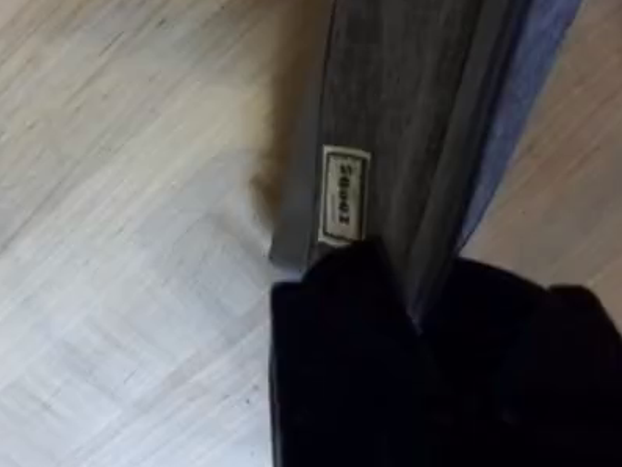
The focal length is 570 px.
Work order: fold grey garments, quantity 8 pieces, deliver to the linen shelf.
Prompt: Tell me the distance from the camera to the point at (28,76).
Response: roughly 227mm

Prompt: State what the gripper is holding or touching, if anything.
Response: The gripper appears to be holding a dark grey, fabric-like item.

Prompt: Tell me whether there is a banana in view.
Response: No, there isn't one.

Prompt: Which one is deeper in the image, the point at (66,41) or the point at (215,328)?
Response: the point at (215,328)

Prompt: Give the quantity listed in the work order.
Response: The work order lists 8 pieces.

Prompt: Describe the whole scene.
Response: A dark grey, fabric-like item with a small pale label extends from the top of the view down to a black gripper. A bluish strip runs along its right side. Behind them is a light surface with a wood-like grain.

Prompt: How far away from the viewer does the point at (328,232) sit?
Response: roughly 231mm

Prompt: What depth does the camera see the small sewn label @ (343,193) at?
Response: roughly 226mm

